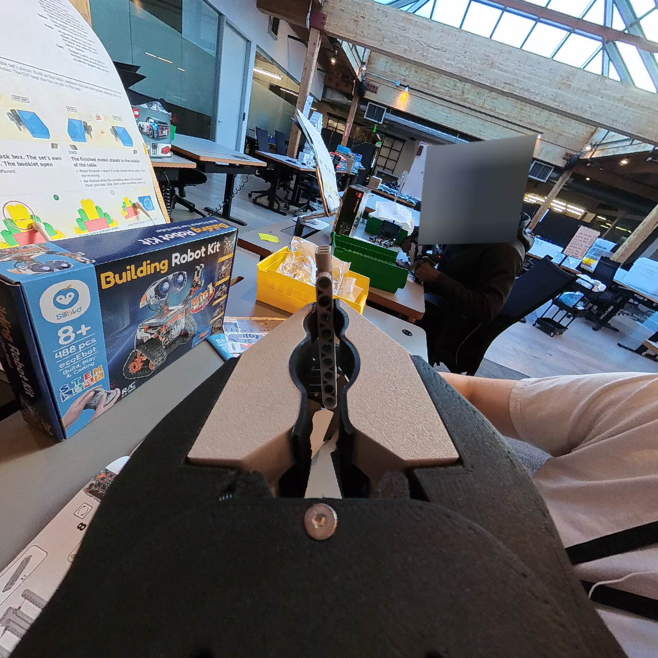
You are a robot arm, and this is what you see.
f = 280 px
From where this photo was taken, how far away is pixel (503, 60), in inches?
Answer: 178.8 in, roughly.
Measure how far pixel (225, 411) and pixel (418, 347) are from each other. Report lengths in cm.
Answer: About 78.5 cm apart.
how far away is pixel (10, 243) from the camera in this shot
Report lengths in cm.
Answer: Looks like 29.8 cm.
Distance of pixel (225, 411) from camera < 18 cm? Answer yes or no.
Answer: yes
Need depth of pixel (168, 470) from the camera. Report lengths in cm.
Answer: Estimated at 6.2 cm.
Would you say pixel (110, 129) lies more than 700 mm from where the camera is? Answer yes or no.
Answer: no
